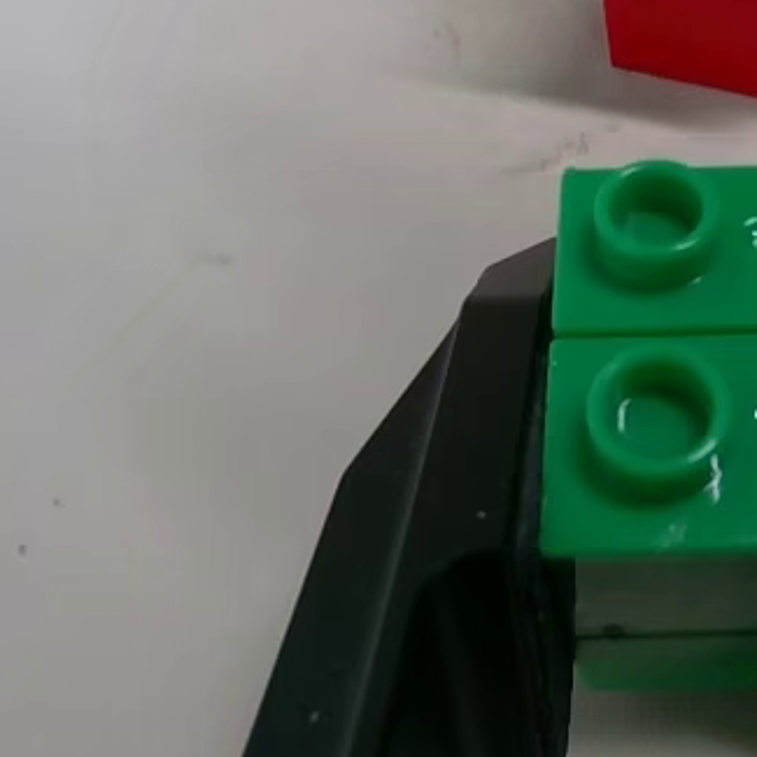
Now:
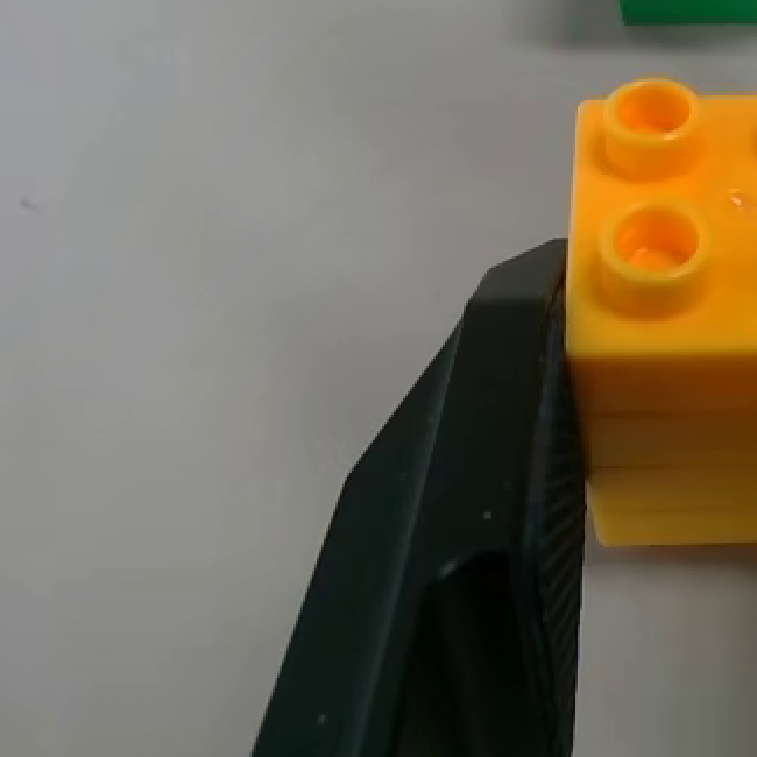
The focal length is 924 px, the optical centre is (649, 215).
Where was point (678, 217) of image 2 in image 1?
moved
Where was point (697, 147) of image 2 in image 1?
moved
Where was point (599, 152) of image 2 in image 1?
moved
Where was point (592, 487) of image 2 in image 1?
on the gripper
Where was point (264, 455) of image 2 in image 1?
out of view
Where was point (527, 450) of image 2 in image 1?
on the gripper
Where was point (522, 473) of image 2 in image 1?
on the gripper
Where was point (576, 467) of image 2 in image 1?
on the gripper
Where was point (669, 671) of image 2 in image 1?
out of view
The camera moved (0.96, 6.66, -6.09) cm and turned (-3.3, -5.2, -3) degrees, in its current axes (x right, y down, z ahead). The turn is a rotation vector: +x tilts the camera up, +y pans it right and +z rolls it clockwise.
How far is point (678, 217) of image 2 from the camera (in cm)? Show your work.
In image 1: it moved, so can't triangulate
Depth ≈ 7.8 cm
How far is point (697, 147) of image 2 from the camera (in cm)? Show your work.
In image 1: it moved, so can't triangulate
Depth ≈ 8.6 cm
